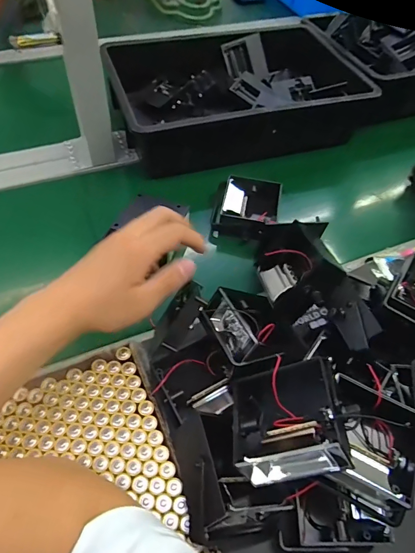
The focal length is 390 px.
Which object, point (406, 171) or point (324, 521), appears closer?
point (324, 521)

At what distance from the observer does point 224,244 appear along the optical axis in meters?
0.565

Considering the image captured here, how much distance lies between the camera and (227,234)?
22.06 inches

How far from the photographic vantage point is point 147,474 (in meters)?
0.326

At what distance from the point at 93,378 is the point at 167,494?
123mm

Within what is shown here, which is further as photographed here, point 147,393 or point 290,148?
point 290,148

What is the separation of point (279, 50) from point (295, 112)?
0.866ft

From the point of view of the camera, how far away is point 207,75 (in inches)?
29.03

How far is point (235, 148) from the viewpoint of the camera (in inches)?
24.68

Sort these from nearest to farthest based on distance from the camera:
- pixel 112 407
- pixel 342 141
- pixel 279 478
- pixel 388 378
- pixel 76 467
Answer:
pixel 76 467
pixel 279 478
pixel 112 407
pixel 388 378
pixel 342 141

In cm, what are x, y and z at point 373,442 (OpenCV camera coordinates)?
(15.4, 15.4, 36.0)

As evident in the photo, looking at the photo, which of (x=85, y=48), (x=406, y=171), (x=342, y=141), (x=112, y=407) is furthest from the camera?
(x=342, y=141)

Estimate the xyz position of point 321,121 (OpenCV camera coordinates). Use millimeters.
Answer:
(191, -260, 649)

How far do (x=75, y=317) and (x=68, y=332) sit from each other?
0.045 feet

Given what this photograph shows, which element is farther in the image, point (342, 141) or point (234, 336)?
point (342, 141)

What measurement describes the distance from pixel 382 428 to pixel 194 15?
102.2 cm

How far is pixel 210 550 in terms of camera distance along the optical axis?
0.296m

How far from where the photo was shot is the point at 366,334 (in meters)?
0.391

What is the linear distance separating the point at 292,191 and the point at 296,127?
0.108 metres

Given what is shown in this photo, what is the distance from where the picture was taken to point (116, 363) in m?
0.380

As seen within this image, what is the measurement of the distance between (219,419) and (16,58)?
878 millimetres

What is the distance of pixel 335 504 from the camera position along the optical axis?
0.360 metres

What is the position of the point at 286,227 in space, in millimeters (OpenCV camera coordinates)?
(98, -60, 479)
